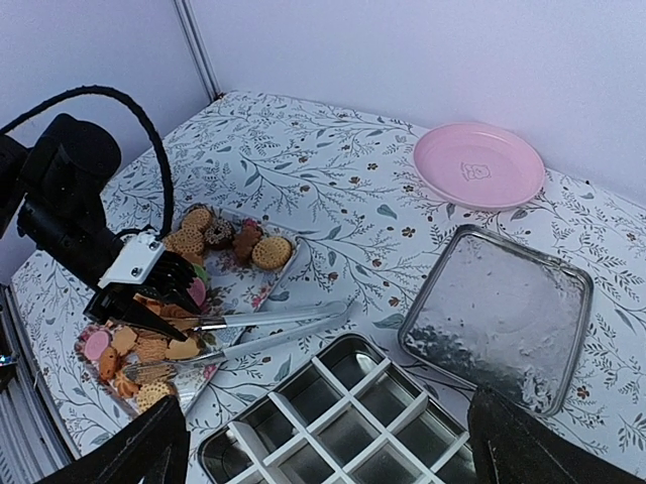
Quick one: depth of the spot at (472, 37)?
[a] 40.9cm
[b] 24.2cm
a
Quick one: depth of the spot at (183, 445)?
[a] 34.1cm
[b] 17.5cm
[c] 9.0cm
c
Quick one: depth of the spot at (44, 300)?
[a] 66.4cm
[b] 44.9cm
b
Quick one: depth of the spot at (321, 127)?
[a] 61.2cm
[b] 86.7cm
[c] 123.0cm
a
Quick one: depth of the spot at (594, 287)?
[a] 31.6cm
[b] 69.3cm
a
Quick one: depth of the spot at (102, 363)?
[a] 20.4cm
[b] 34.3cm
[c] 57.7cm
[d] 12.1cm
b
